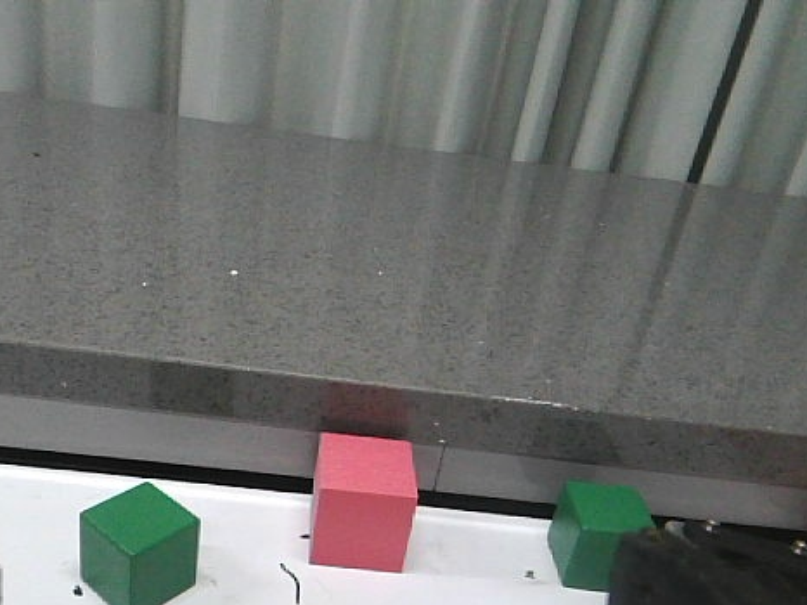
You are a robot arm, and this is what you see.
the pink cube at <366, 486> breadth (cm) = 6.0
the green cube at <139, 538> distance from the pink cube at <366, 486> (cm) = 13.5
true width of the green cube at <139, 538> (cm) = 7.2
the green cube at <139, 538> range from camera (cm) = 45.8
